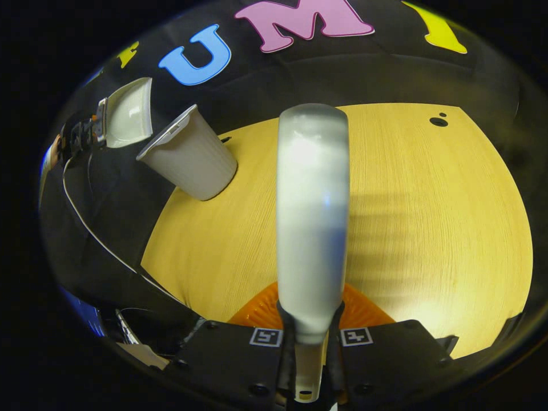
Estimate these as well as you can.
The depth at the surface at column 211, row 299 is 12.3 inches.
The depth at the surface at column 405, row 173 is 10.6 inches.
The depth at the surface at column 434, row 180 is 9.1 inches.
The depth at the surface at column 404, row 152 is 11.6 inches.
The depth at the surface at column 264, row 129 is 23.9 inches.
The depth at the surface at column 206, row 236 is 16.6 inches.
The distance between the lens and the surface at column 407, row 226 is 8.7 inches.
